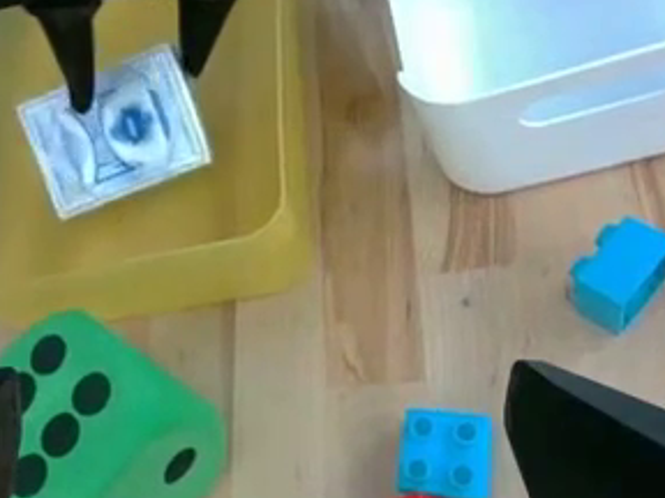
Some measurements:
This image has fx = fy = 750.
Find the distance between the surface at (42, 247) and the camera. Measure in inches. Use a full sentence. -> The surface at (42, 247) has a depth from the camera of 16.2 inches.
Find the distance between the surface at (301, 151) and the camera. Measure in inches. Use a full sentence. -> The surface at (301, 151) has a depth from the camera of 14.3 inches.
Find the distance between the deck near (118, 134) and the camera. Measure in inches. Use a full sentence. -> The deck near (118, 134) has a depth from the camera of 15.2 inches.
